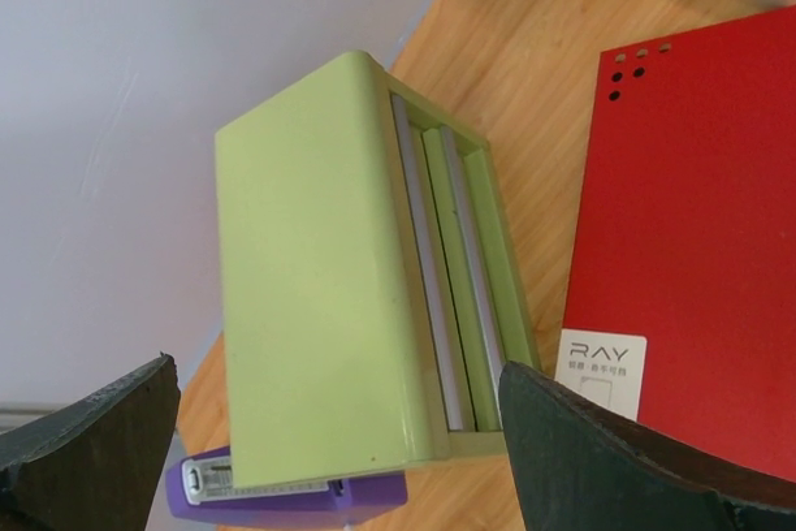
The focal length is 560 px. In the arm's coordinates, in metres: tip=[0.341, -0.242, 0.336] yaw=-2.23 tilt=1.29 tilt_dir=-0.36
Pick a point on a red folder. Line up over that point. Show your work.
Red folder: pixel (729, 263)
Going straight down, the gripper lands at: (671, 423)
Offset right in the picture ≈ 0.046 m
Offset up in the picture ≈ 0.094 m
Picture right, in the arm's axes = (cos(yaw), sin(yaw)) = (cos(-2.23), sin(-2.23)) = (-0.612, -0.790)
Picture up, in the arm's axes = (-sin(yaw), cos(yaw)) = (0.790, -0.612)
Move = offset right × picture right + offset up × picture up = 0.046 × (-0.612, -0.790) + 0.094 × (0.790, -0.612) = (0.046, -0.094) m
Goal = tip + move = (0.341, -0.242) + (0.046, -0.094) = (0.387, -0.336) m
Distance to move = √(0.046² + (-0.094)²) = 0.105 m
Lined up to begin with (within 0.02 m)? 0.105 ≥ 0.02, so no
